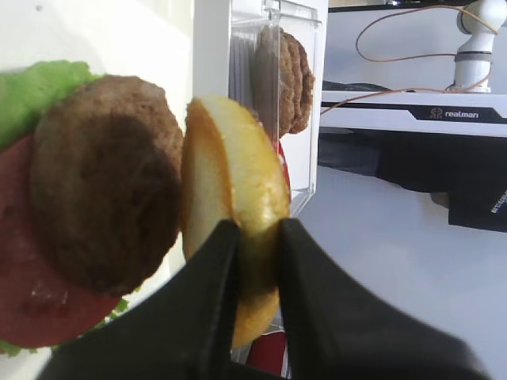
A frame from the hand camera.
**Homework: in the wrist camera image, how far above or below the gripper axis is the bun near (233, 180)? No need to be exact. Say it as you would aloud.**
Up three centimetres

